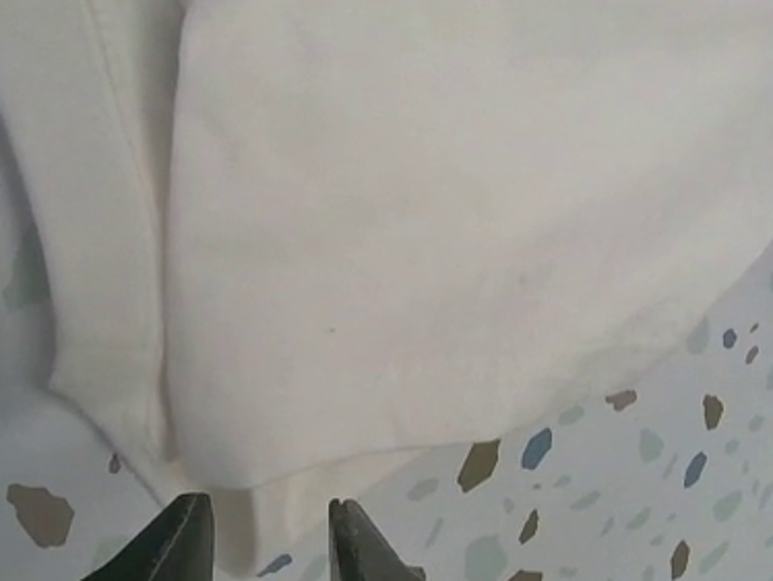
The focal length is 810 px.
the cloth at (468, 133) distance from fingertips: 12.5cm.
